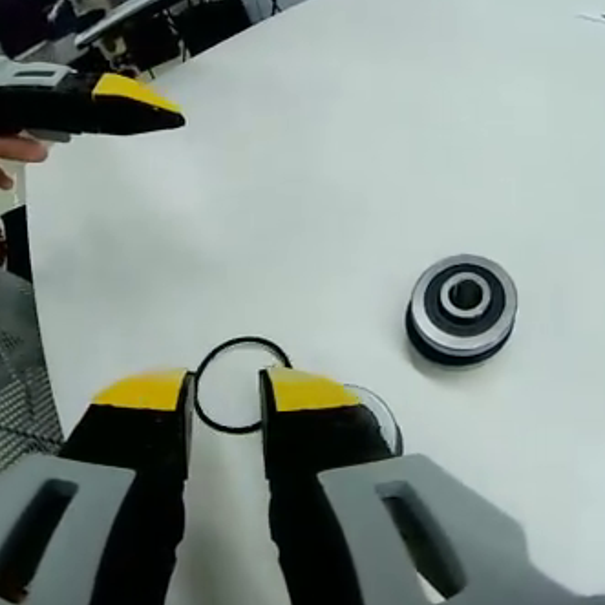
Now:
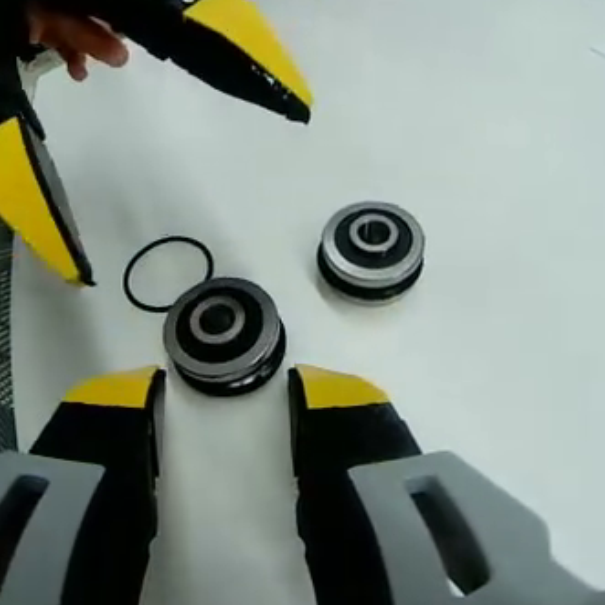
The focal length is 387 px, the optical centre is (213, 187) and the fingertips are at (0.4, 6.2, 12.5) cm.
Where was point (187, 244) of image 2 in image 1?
[252, 343]
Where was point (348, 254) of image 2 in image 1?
[441, 324]
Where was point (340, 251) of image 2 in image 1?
[433, 321]
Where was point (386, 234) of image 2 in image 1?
[478, 295]
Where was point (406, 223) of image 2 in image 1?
[495, 276]
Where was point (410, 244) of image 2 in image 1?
[503, 301]
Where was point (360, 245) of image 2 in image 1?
[454, 312]
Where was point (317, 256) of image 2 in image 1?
[406, 329]
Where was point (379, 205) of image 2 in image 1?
[460, 259]
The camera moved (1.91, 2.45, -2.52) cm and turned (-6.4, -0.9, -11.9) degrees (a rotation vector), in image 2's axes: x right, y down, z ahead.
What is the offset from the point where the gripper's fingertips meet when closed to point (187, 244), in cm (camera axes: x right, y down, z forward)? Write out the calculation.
In image 1: (252, 343)
Lens distortion: too large to triangulate
Estimated depth ≈ 19.0 cm
Right of the camera = (x - centre x) × depth / focal length = (187 - 213) × 19.0 / 387 = -1.3 cm
Down from the camera = (y - centre y) × depth / focal length = (244 - 187) × 19.0 / 387 = 2.8 cm
From the fingertips = (right, down, depth) - fingertips = (-1.3, 2.8, 19.0) - (0.4, 6.2, 12.5) = (-1.7, -3.4, 6.5) cm
Between the fingers? no
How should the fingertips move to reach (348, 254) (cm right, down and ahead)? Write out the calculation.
In image 1: (441, 324)
Lens distortion: too large to triangulate
Estimated depth ≈ 13.9 cm
Right of the camera ≈ 5.1 cm
Down from the camera ≈ 2.6 cm
From the fingertips = (right, down, depth) - fingertips = (5.1, 2.6, 13.9) - (0.4, 6.2, 12.5) = (4.7, -3.6, 1.4) cm
Between the fingers? no
